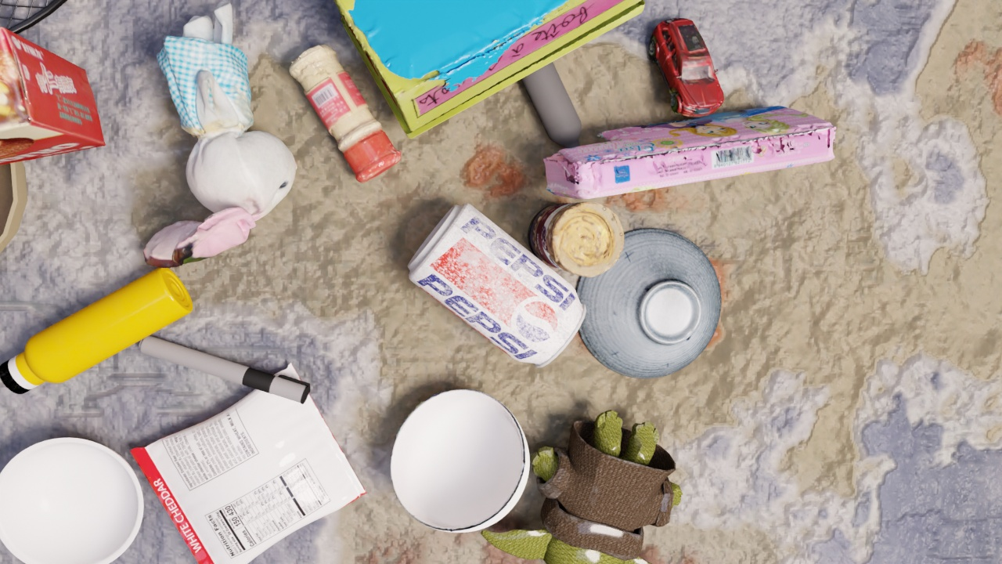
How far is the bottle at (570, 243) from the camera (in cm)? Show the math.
Edges: (528, 238), (624, 238)
True size ~ 7.8 cm
Size in pixels = 624 - 528 = 96 px
Focal length ~ 720 px
Distance from the camera = focal length * true size / size in pixels = 720 * 7.8 / 96 = 58.5 cm
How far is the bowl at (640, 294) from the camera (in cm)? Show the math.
Edges: (648, 228), (648, 378)
True size ~ 12.9 cm
Size in pixels = 378 - 228 = 150 px
Distance from the camera = focal length * true size / size in pixels = 720 * 12.9 / 150 = 61.9 cm
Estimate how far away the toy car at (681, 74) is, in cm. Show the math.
Edges: (664, 20), (705, 115)
True size ~ 8.7 cm
Size in pixels = sqrt((705 - 664)**2 + (115 - 20)**2) = 103 px
Distance from the camera = focal length * true size / size in pixels = 720 * 8.7 / 103 = 60.8 cm
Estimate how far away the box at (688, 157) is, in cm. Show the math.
Edges: (544, 172), (834, 128)
True size ~ 23.7 cm
Size in pixels = sqrt((834 - 544)**2 + (172 - 128)**2) = 293 px
Distance from the camera = focal length * true size / size in pixels = 720 * 23.7 / 293 = 58.2 cm
